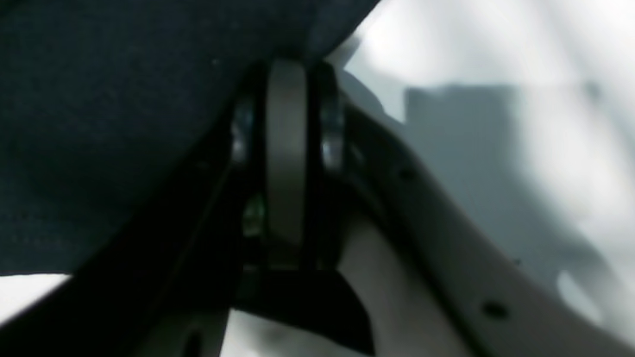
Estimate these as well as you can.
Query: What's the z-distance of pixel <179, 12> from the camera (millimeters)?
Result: 119
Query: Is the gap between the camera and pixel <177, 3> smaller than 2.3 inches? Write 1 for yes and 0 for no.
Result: 0
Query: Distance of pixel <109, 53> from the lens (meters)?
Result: 0.123
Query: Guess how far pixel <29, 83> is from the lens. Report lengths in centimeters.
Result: 12.5
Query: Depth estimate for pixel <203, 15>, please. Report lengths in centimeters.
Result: 11.9
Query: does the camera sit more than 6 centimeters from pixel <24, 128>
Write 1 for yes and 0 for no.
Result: 1
